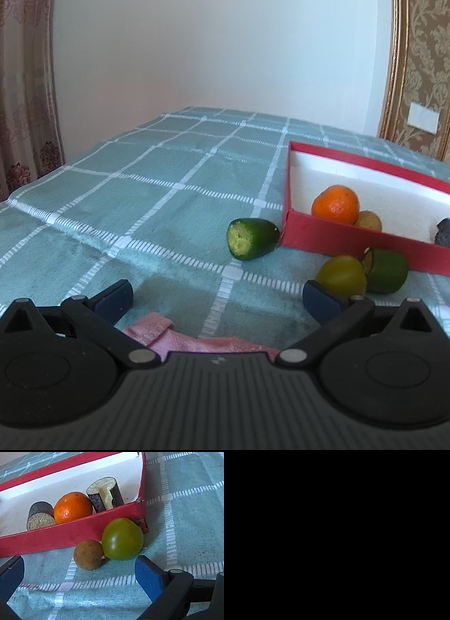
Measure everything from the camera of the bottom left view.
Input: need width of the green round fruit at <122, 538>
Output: 34 millimetres
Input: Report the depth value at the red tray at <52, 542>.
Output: 232 millimetres
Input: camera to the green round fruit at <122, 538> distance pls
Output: 171 millimetres
